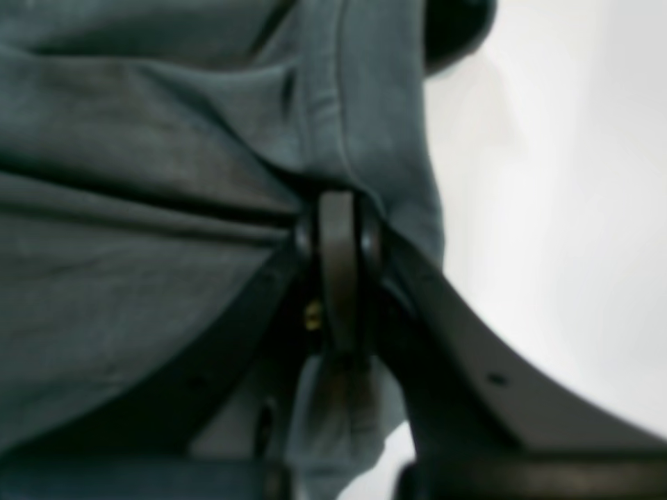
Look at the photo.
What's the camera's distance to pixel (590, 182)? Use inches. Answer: 4.7
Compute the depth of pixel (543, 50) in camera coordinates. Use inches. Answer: 4.6
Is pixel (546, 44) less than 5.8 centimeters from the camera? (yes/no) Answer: no
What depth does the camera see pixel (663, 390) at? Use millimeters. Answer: 130
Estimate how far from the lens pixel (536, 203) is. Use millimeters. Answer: 118
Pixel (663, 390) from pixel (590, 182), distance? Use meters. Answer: 0.081
